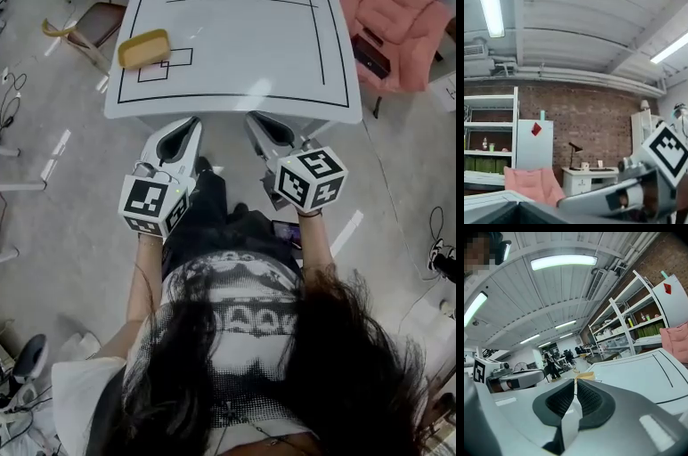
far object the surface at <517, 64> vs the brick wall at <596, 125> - The brick wall at <596, 125>
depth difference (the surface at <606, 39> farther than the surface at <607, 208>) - 230 centimeters
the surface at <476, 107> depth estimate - 193 centimeters
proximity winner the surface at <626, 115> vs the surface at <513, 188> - The surface at <513, 188>
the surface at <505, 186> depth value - 102 centimeters
